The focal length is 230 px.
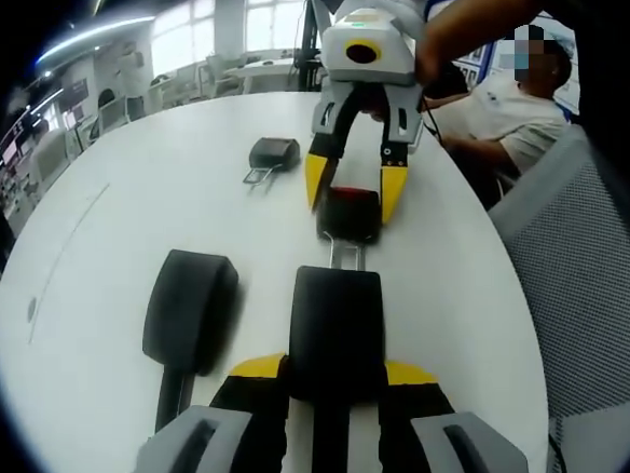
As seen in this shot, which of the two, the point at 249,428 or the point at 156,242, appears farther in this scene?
the point at 156,242

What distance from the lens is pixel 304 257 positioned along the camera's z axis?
0.173 m

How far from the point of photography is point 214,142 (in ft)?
1.064

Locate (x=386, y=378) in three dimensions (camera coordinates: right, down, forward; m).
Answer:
(0.031, 0.062, 0.082)

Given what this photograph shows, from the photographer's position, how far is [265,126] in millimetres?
358

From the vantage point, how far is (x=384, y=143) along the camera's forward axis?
0.581 ft

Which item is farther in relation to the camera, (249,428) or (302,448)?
(302,448)

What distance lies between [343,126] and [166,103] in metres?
4.552

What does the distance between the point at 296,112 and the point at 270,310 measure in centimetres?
40.3

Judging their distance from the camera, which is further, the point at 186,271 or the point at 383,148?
the point at 383,148

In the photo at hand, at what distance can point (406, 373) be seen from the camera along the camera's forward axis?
0.272 ft

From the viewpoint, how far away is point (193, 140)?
336 millimetres

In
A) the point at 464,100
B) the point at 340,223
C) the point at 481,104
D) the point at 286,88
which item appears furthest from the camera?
the point at 286,88

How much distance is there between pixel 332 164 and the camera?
0.668 feet

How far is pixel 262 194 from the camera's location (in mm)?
225

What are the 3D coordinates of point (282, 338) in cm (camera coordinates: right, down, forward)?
(-2.1, 6.3, 13.1)

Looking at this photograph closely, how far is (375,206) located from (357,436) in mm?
163

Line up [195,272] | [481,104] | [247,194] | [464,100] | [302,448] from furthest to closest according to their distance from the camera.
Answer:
[464,100] > [481,104] > [247,194] > [195,272] > [302,448]

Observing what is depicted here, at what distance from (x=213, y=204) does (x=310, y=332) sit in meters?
0.172

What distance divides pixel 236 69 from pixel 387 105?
210.4 centimetres

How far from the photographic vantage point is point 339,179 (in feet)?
0.804

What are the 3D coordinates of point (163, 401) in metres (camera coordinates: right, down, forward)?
(-0.095, 0.096, 0.088)

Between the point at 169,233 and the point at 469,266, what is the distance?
28.1cm
